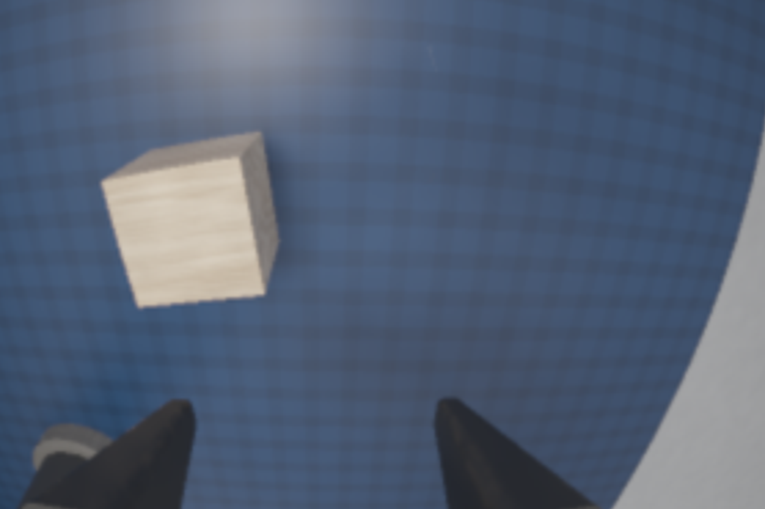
- EE vertical move in image to aim at the block: up
- fingertip-to-spot at pixel (532, 17) displacement (cm; positive means left and up and forward): -10.1, 11.2, 13.5
- the block offset left or right of the fingertips (cm; count left as positive): 4.7
- the block depth estimate (cm): 18.1
